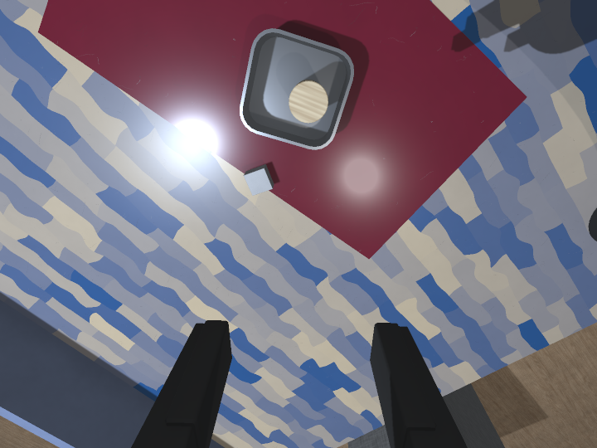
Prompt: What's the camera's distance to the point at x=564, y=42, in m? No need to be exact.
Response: about 0.38 meters

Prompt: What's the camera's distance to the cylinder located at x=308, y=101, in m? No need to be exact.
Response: about 0.34 meters

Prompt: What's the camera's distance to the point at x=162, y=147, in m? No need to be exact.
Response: about 0.45 meters

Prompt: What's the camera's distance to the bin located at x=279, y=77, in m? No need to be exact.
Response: about 0.40 meters

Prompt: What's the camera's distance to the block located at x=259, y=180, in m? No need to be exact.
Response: about 0.44 meters

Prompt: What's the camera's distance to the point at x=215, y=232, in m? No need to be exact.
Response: about 0.50 meters

